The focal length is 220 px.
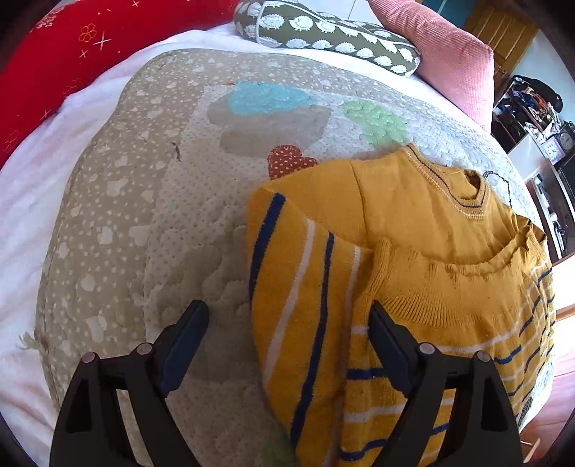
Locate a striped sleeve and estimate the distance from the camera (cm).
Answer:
[298,308], 9.4 cm

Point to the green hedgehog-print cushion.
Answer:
(323,32)

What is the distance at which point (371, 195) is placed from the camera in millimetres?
143

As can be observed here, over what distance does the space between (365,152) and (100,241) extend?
224mm

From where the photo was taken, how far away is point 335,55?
0.960 feet

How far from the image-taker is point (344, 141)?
0.185 m

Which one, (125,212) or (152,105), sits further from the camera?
(152,105)

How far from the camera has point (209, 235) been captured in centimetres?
12.4

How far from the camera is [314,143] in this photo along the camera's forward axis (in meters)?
0.175

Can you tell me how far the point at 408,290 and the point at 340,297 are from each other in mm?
46

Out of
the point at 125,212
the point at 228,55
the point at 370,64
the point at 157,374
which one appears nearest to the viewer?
the point at 157,374

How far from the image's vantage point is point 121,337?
90 millimetres

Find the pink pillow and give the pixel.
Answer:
(438, 47)

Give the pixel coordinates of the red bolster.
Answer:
(54, 60)

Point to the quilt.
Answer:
(151, 200)

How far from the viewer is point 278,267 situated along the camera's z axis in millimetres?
93

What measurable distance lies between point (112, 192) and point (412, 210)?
0.730 ft

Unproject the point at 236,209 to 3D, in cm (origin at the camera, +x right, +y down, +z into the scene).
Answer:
(-3.0, -2.0, 13.5)

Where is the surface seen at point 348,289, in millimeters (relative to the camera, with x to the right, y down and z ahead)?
(33, 25, 111)

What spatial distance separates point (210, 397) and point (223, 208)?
11.1cm

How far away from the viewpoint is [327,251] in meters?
0.112

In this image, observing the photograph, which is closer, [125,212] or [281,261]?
[281,261]
